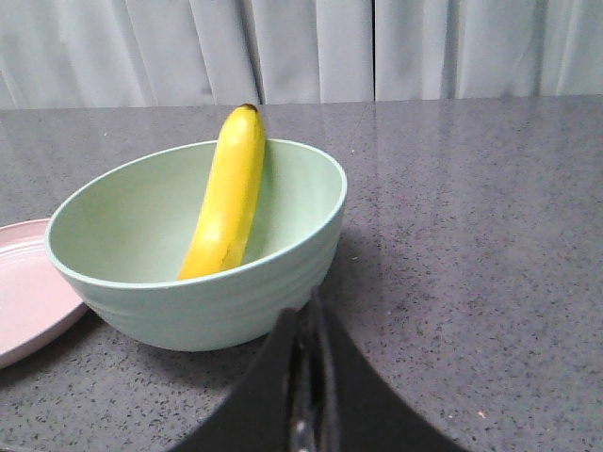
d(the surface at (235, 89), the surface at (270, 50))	0.095 metres
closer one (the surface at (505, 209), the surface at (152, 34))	The surface at (505, 209)
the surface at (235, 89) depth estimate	0.805 metres
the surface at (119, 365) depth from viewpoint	0.321 metres
